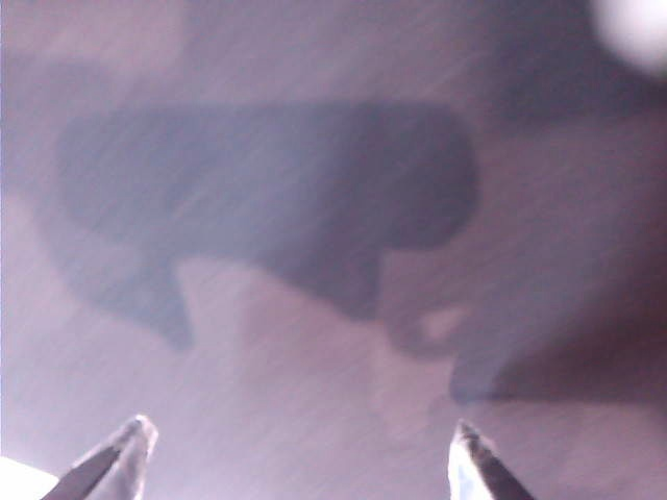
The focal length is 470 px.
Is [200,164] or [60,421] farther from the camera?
[60,421]

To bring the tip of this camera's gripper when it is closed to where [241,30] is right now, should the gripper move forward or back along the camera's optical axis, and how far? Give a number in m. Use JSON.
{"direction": "back", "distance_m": 0.017}

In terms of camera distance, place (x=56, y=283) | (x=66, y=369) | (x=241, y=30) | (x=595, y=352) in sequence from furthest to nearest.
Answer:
1. (x=66, y=369)
2. (x=56, y=283)
3. (x=595, y=352)
4. (x=241, y=30)

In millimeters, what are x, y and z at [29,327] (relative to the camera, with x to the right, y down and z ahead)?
(-87, 21, 132)

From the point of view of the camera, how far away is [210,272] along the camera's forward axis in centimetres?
10.8

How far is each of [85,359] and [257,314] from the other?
0.198ft

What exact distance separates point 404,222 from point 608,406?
2.54 inches

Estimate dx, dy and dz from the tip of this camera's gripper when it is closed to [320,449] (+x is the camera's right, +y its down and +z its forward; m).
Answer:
(0.003, 0.020, 0.043)

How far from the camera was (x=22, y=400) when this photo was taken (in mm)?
156

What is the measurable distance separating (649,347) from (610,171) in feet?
0.14

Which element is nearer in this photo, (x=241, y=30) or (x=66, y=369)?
(x=241, y=30)

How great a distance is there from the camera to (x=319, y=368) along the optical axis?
4.66 inches

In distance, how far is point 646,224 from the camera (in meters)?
0.08

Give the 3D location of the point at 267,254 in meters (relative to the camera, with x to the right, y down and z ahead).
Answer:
(-0.016, 0.001, 0.102)

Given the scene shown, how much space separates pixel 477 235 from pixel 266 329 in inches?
2.17

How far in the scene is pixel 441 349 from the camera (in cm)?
10.7

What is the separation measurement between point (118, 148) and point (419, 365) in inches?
3.15

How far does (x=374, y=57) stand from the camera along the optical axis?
76 millimetres

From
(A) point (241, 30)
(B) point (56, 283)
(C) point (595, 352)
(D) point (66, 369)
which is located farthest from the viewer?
(D) point (66, 369)

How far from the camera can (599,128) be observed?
0.247 ft

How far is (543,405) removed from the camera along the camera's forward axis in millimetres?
110

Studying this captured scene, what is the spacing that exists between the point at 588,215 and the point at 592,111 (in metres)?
0.02

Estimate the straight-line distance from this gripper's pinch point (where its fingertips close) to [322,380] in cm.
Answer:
2.7

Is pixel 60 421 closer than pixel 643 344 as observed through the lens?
No

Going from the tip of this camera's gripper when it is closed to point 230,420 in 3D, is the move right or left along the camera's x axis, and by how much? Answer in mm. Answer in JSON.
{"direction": "left", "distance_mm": 23}

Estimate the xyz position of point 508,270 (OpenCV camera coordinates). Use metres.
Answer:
(0.032, 0.004, 0.092)

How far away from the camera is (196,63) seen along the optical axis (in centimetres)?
8.2
